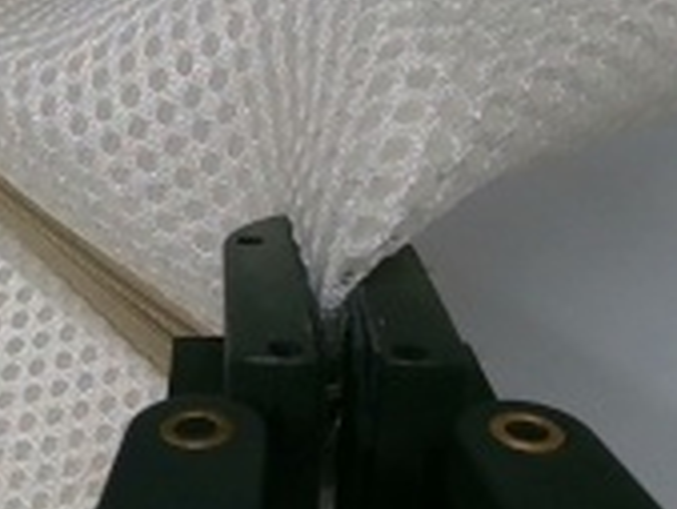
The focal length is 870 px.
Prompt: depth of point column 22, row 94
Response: Approximately 13.0 cm

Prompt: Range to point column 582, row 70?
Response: Approximately 11.0 cm

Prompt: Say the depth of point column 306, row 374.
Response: Approximately 8.0 cm

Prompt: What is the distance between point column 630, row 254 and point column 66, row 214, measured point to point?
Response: Approximately 11.4 cm

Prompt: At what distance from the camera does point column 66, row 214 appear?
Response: Approximately 13.1 cm

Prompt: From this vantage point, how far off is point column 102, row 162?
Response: Approximately 12.2 cm

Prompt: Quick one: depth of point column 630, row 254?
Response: Approximately 18.3 cm

